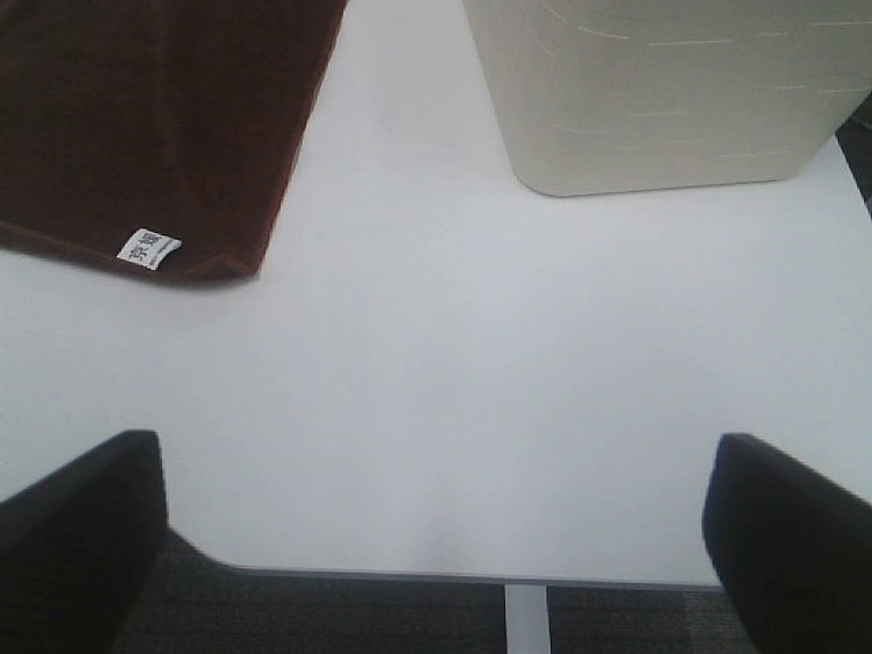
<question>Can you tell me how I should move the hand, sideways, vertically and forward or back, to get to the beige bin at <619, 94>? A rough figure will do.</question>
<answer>To land the fingertips on the beige bin at <619, 94>, translate the gripper 11 cm right, 4 cm up and 30 cm forward.</answer>
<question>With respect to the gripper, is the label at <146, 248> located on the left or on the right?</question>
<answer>Aligning the TCP with the label at <146, 248> requires a shift to the left.</answer>
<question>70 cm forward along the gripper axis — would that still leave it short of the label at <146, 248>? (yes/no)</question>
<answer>no</answer>
